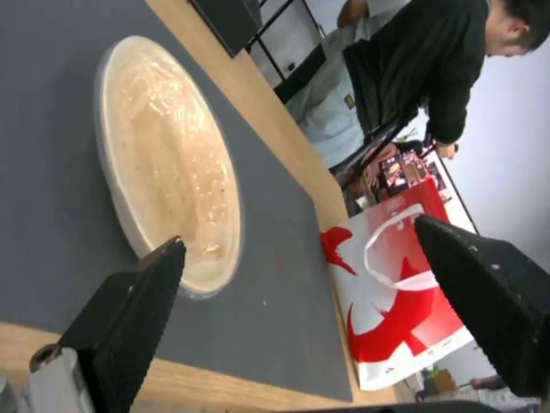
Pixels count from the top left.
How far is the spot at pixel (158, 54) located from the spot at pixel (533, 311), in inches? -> A string stretched from the spot at pixel (158, 54) to the spot at pixel (533, 311) would measure 13.0in.
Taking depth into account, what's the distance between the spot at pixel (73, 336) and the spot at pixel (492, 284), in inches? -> Measured point to point, the spot at pixel (73, 336) and the spot at pixel (492, 284) are 4.6in apart.
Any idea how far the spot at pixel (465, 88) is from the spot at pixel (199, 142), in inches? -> The 3D distance between the spot at pixel (465, 88) and the spot at pixel (199, 142) comes to 47.4in.
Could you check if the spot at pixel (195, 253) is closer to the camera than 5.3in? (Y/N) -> N.
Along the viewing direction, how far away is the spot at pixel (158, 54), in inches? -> Measured from the camera, the spot at pixel (158, 54) is 11.7in away.
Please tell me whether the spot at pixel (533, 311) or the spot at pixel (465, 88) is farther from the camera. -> Between the spot at pixel (533, 311) and the spot at pixel (465, 88), the one lying at greater depth is the spot at pixel (465, 88).
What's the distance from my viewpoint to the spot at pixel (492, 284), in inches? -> The estimated depth of the spot at pixel (492, 284) from the camera is 3.2in.
